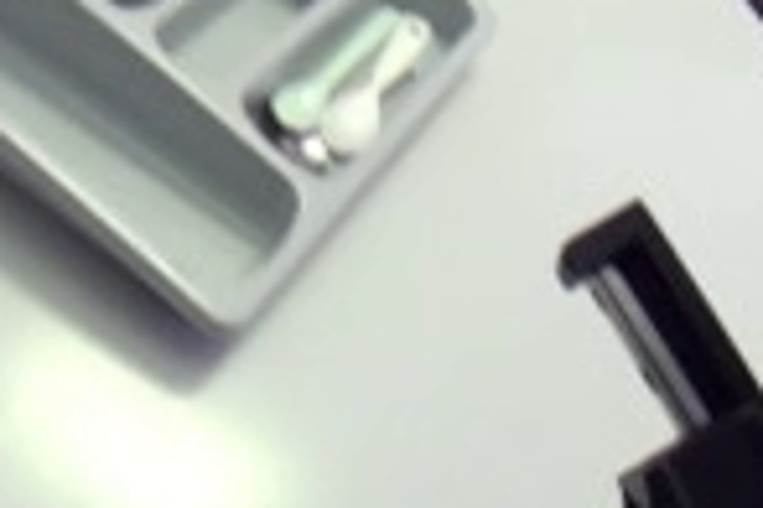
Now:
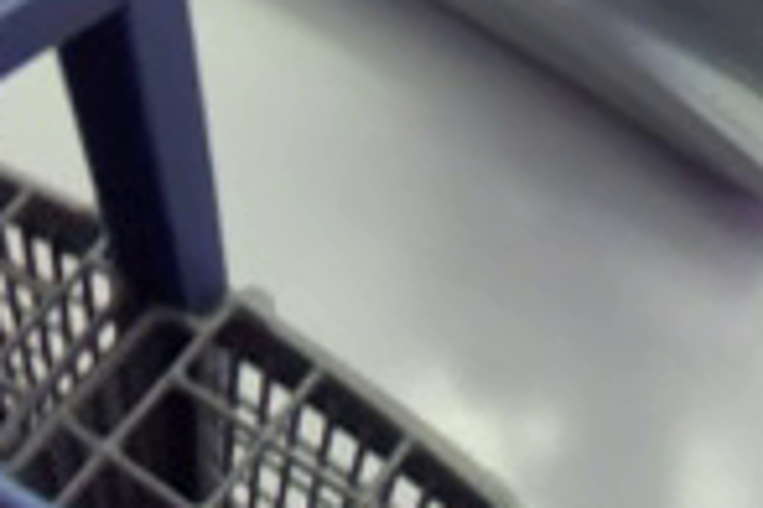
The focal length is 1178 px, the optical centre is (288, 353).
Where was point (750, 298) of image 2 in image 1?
[181, 421]
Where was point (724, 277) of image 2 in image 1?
[164, 398]
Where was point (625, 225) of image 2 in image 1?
[88, 346]
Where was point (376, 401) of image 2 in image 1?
out of view
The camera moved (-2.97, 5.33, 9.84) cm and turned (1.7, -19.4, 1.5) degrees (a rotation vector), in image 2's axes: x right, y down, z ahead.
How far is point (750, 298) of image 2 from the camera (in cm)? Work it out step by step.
Match in image 1: (181, 421)
Lens distortion: too large to triangulate
Depth ≈ 36.0 cm
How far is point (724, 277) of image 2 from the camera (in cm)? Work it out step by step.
Match in image 1: (164, 398)
Lens distortion: too large to triangulate
Depth ≈ 36.4 cm
